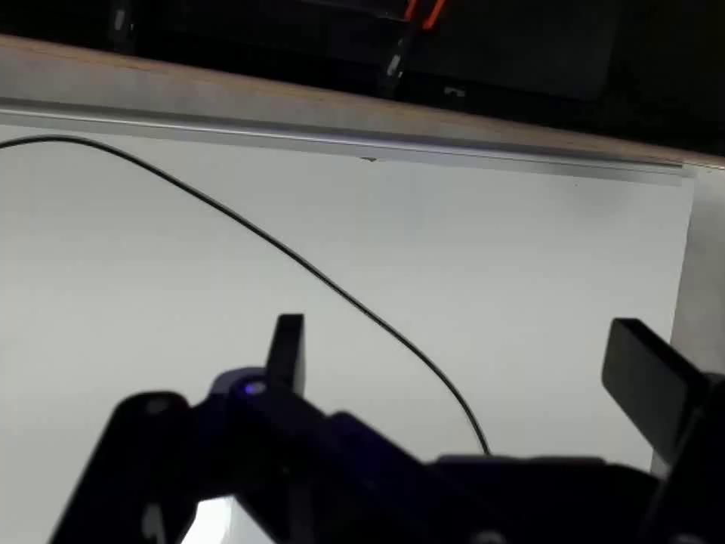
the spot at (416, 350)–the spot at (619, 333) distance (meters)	0.371
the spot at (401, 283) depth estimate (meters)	0.512
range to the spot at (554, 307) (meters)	0.515
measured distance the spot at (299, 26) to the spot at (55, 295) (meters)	0.334
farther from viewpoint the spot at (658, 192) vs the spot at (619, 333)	spot at (658, 192)
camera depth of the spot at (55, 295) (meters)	0.511
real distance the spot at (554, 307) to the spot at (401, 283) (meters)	0.144
